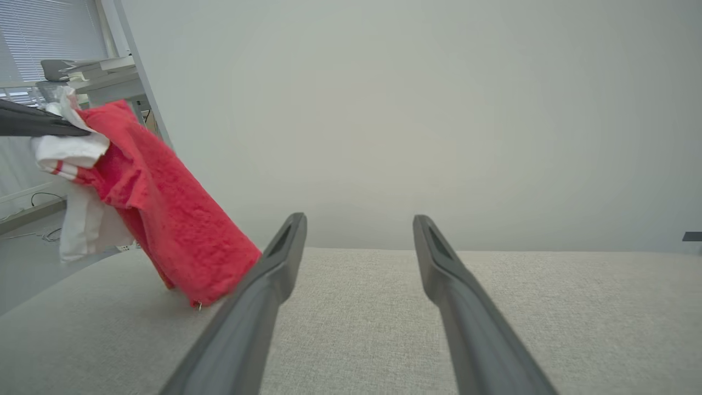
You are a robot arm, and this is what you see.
What is the distance between the spot at (196, 82) and the spot at (434, 318), measured point to point in inches? Roughly 27.2 in in a straight line.
What is the distance between the spot at (401, 173) and the spot at (458, 219), measured point to point in inches? Roughly 6.1 in in a straight line.
What is the distance between the spot at (491, 73) and the spot at (66, 168), measured point to point in inches? Roughly 22.1 in in a straight line.
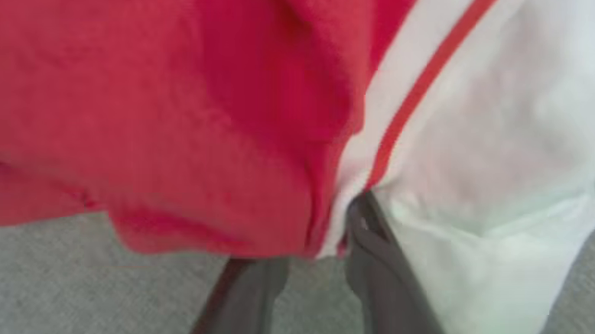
What is the distance between the spot at (32, 223) and the spot at (53, 215), measured point to point in inches? Roughly 0.4 in in a straight line.
What is the distance between the spot at (27, 329) and the spot at (57, 281), measured point to point in inches? Roughly 0.7 in in a straight line.
What is the distance between the spot at (91, 315) and the spot at (92, 295), measured point to point in inches? Roughly 0.2 in in a straight line.
